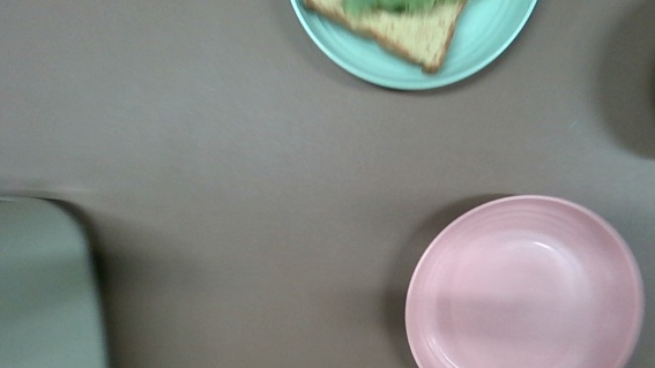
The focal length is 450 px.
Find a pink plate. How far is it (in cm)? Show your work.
Location: (525, 302)
Edges: (410, 287), (640, 326)
Size in the image = sqrt((640 - 410)**2 + (326 - 287)**2) = 233 px
Actual size ~ 19.9 cm
Depth = focal length * actual size / size in the image = 450 * 19.9 / 233 = 38.4 cm
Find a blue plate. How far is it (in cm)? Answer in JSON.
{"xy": [497, 13], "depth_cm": 34.8}
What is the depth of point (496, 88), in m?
0.367
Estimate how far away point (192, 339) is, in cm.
40.7
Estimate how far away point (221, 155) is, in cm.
37.9
